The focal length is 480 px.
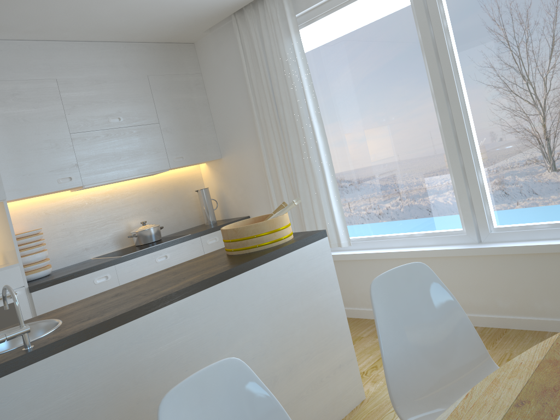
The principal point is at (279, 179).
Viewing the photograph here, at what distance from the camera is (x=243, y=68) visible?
4195mm

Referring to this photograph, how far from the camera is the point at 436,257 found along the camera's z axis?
11.0 ft

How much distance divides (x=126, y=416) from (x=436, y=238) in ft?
7.76

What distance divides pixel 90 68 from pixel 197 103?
1.04 meters

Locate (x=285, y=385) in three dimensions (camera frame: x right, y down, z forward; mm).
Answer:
(27, 964, 2260)

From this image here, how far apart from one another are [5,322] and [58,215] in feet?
3.53

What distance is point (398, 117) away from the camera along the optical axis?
345 cm

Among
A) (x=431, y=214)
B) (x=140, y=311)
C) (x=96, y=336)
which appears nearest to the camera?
(x=96, y=336)

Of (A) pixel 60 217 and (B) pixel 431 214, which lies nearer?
(B) pixel 431 214

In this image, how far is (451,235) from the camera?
330cm

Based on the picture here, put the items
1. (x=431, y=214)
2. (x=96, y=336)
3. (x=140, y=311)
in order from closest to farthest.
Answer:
(x=96, y=336)
(x=140, y=311)
(x=431, y=214)

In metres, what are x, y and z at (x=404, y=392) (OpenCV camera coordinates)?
(0.40, 0.68, 1.54)

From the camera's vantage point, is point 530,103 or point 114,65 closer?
point 530,103

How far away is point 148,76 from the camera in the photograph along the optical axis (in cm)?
431

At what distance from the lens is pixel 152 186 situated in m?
4.61

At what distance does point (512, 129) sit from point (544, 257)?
78 cm

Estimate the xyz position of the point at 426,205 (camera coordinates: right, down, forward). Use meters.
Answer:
(1.04, 0.18, 3.42)

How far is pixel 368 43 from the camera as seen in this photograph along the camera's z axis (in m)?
3.50

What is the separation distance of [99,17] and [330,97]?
182 centimetres

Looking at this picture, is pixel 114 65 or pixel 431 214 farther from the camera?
pixel 114 65

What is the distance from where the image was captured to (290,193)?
13.4 ft

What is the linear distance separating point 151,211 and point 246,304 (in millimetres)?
2630

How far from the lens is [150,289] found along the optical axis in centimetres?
212
